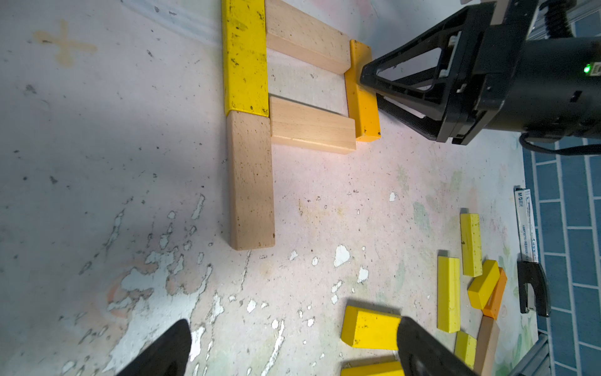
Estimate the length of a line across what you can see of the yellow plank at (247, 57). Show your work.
True size ~ 3.2 cm
Endpoints: (223, 59), (266, 57)
Size in the image = sqrt((266 - 223)**2 + (59 - 57)**2) = 43 px
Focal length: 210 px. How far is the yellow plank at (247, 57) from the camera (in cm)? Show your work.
Distance from the camera = focal length * true size / size in the image = 210 * 3.2 / 43 = 15.6 cm
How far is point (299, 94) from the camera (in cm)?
18.7
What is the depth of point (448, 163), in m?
0.32
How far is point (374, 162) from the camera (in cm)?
23.3
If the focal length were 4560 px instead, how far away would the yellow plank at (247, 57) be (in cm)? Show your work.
Distance from the camera = focal length * true size / size in the image = 4560 * 3.2 / 43 = 339.3 cm
